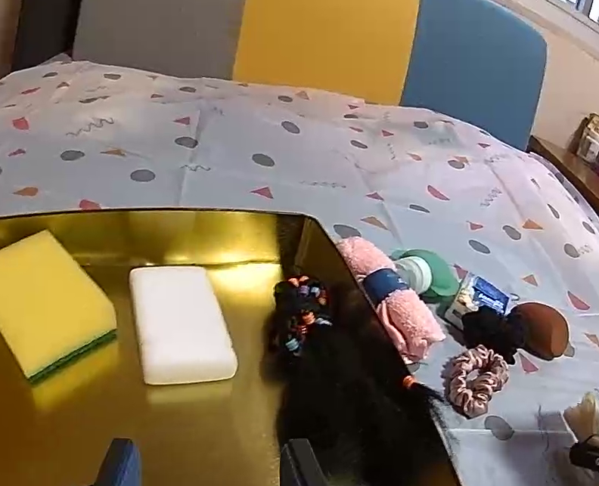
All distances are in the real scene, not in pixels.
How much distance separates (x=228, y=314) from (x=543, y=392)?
302mm

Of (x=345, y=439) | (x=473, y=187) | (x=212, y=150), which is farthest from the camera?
(x=473, y=187)

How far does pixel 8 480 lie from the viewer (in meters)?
0.187

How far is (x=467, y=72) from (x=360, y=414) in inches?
39.85

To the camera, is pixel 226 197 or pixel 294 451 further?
pixel 226 197

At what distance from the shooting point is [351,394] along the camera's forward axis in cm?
25.0

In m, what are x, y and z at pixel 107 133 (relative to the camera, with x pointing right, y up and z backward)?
(-0.243, 0.151, -0.562)

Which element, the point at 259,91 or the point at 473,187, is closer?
the point at 473,187

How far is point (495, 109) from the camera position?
1.069 meters

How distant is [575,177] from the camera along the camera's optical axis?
3.686ft

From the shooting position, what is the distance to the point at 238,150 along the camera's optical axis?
610mm

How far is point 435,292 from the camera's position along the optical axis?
422 millimetres

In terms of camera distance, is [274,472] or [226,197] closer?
[274,472]

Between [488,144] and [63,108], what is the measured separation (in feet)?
2.408

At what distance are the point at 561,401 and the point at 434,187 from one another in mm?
386

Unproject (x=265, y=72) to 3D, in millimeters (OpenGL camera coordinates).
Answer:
(-63, 387, -1004)

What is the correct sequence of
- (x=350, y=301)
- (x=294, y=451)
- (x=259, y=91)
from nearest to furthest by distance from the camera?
(x=294, y=451) → (x=350, y=301) → (x=259, y=91)

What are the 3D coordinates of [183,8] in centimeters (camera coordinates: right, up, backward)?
(-23.1, 54.0, -93.5)

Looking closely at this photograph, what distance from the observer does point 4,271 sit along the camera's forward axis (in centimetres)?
26.9

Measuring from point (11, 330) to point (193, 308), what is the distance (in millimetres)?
119

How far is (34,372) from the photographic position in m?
0.238

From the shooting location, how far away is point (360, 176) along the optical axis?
66.5cm

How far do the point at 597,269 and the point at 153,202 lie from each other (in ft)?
2.145
